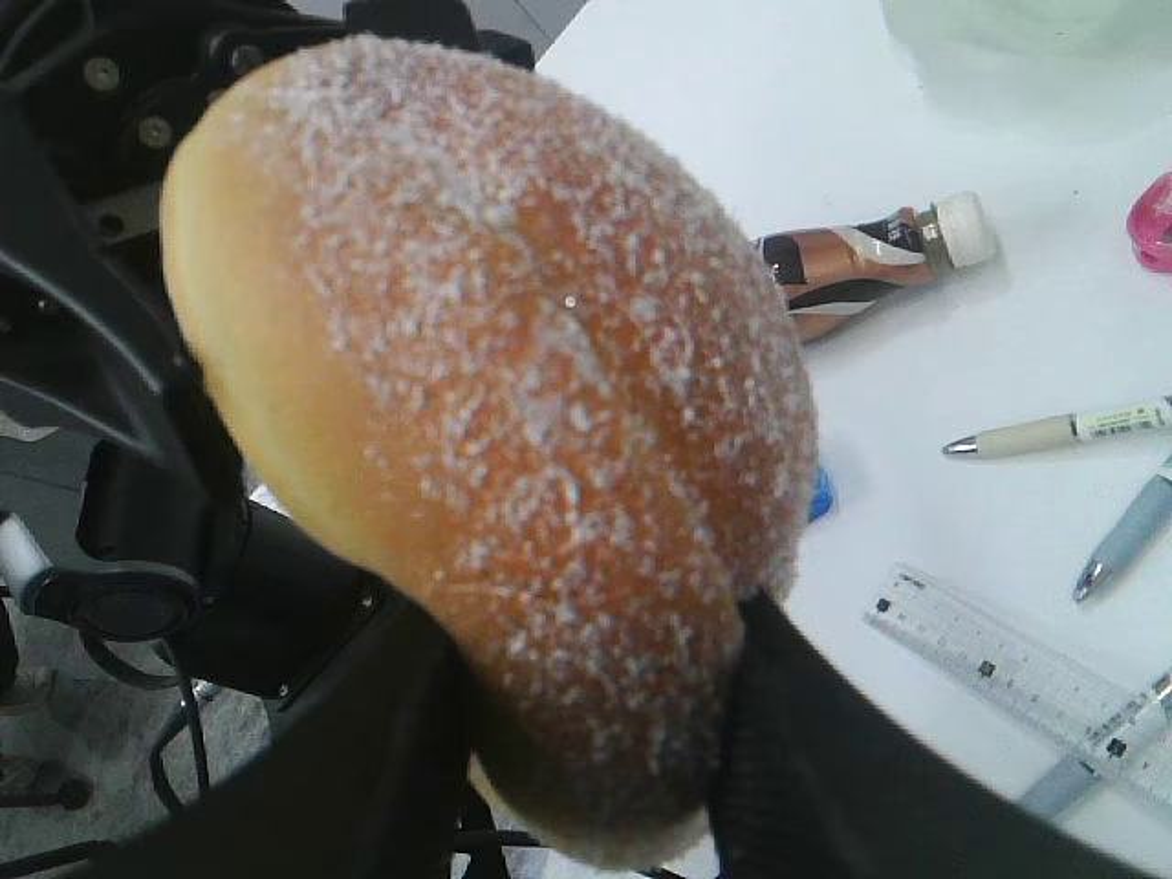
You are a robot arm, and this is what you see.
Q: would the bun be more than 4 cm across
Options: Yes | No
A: Yes
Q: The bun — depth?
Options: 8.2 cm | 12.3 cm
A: 8.2 cm
